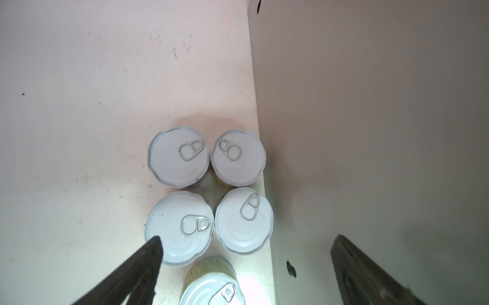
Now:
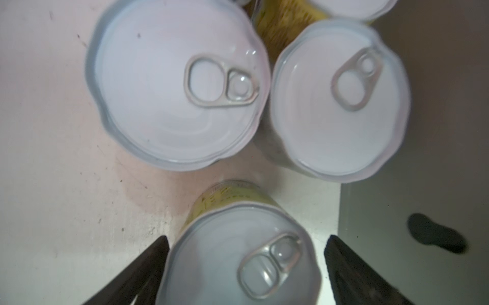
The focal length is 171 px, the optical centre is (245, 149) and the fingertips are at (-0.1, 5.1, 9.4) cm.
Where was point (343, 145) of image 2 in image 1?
[249, 236]
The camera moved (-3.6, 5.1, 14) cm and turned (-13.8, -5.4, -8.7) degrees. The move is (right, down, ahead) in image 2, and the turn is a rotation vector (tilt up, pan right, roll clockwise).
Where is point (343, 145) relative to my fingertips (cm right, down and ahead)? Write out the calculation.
In image 1: (249, 236)
Lens distortion: small
Without the rotation = (249, 236) rotated by (13.8, 5.4, 8.7) degrees = (255, 190)
Parallax in x = 255 - 343 = -88 px
Pixels from centre = 255 - 245 = 10 px
Depth = (focal length * move right - pixels from centre * move ahead) / parallax = (171 * (-3.6) - 10 * 14) / (-88) = (-615.6 - 140) / (-88) = -755.6 / (-88) = 8.6 cm
Right of the camera = (x - centre x) * depth / focal length = (343 - 245) * 8.6 / 171 = 4.9 cm
Down from the camera = (y - centre y) * depth / focal length = (145 - 149) * 8.6 / 171 = -0.2 cm
From the fingertips = (right, down, depth) - fingertips = (4.9, -0.2, 8.6) - (-0.1, 5.1, 9.4) = (5.0, -5.3, -0.8) cm
Is that point where the fingertips would close? no
